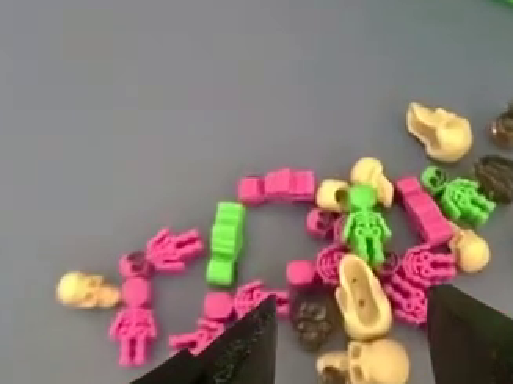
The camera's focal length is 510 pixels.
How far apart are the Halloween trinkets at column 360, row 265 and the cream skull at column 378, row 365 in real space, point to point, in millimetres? 38 millimetres
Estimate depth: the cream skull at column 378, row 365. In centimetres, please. 18.9 centimetres
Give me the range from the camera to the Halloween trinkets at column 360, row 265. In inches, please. 7.7 inches
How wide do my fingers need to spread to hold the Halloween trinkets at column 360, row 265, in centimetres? 1.8 centimetres
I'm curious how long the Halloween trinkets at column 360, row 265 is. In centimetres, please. 3.3 centimetres
